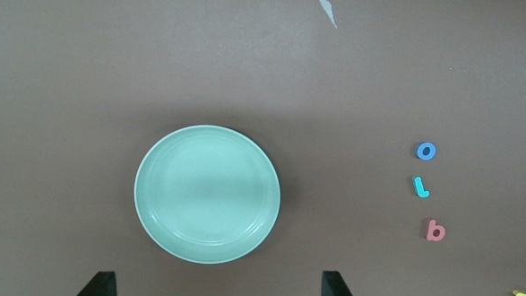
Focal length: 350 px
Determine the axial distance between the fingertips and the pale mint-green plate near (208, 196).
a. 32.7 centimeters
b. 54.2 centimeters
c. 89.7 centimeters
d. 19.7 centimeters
a
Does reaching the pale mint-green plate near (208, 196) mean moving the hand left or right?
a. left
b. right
a
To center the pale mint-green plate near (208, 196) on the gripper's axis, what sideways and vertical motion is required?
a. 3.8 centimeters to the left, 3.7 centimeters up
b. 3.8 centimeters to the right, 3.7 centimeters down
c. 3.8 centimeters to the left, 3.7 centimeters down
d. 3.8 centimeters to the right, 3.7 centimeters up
c
